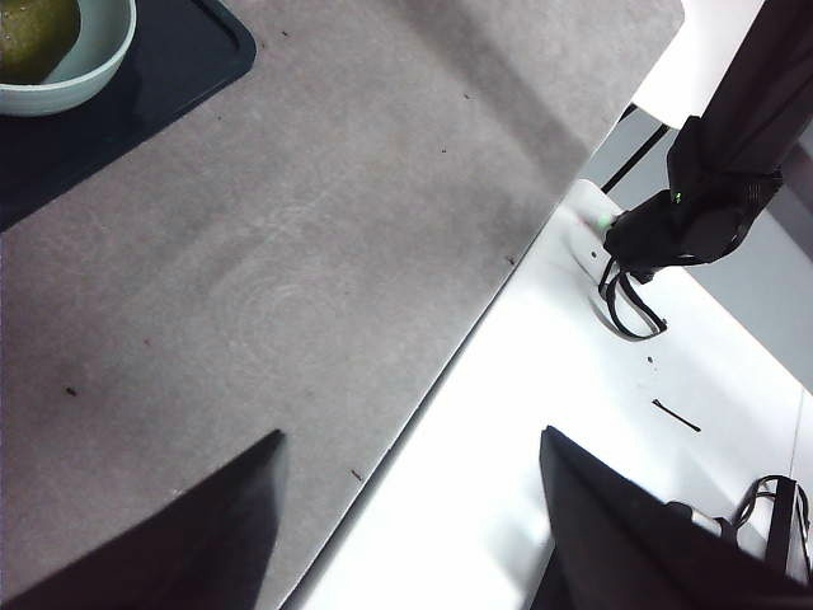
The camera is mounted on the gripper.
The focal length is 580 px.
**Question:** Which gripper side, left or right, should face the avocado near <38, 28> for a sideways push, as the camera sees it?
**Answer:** left

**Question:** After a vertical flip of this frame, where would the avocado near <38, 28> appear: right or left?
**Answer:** left

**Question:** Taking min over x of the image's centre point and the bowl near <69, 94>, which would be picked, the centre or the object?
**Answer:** the object

